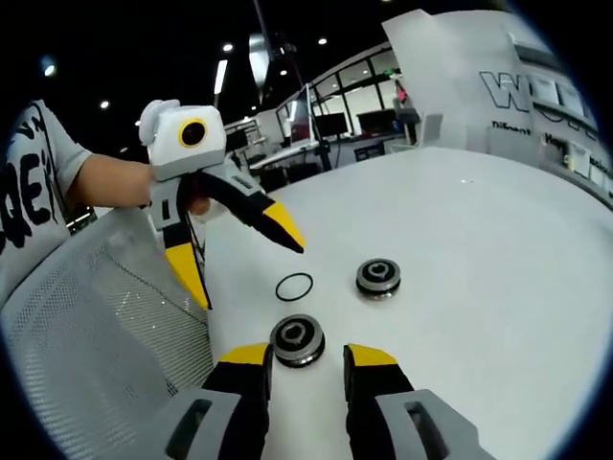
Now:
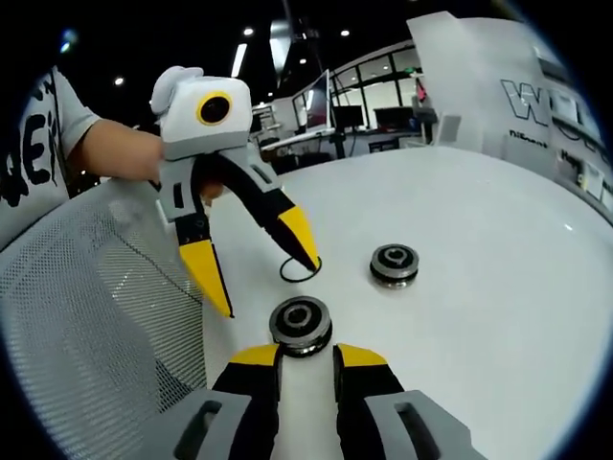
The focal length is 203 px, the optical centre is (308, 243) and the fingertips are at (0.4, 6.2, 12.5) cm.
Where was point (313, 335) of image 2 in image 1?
[308, 348]
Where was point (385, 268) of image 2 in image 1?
[370, 283]
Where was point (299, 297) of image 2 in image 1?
[294, 315]
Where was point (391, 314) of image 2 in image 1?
[377, 323]
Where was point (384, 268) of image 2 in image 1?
[369, 283]
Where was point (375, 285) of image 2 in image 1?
[362, 298]
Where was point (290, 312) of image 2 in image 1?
[287, 330]
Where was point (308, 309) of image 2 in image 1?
[303, 326]
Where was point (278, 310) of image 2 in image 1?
[276, 328]
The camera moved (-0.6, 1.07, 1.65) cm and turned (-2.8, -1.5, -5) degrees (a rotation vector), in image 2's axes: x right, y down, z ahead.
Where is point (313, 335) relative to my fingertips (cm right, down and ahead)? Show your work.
Same point in image 1: (308, 348)
Lens distortion: small
With the camera's turn undone = (308, 348) rotated by (2.8, 1.5, 5) degrees = (305, 336)
Disparity in x = 305 - 313 = -8 px, too small to triangulate
Estimated depth ≈ 11.7 cm
Right of the camera ≈ 0.3 cm
Down from the camera ≈ 5.7 cm
Offset = (right, down, depth) - fingertips = (0.3, 5.7, 11.7) - (0.4, 6.2, 12.5) = (-0.1, -0.5, -0.8) cm
Would the fingertips close on that exact spot? yes
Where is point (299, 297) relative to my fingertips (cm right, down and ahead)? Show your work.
Same point in image 1: (294, 315)
Lens distortion: small
With the camera's turn undone = (294, 315) rotated by (2.8, 1.5, 5) degrees = (294, 303)
Disparity in y = 303 - 297 = 6 px, too small to triangulate
Estimated depth ≈ 14.4 cm
Right of the camera ≈ -0.7 cm
Down from the camera ≈ 4.0 cm
Offset = (right, down, depth) - fingertips = (-0.7, 4.0, 14.4) - (0.4, 6.2, 12.5) = (-1.1, -2.2, 1.9) cm
Would the fingertips close on that exact spot? no
